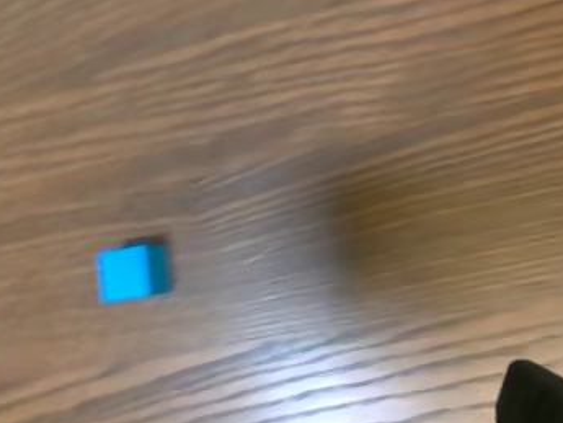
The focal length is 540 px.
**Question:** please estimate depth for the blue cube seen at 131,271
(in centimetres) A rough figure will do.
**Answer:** ~26 cm

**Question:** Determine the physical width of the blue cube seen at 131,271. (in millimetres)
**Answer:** ~38 mm

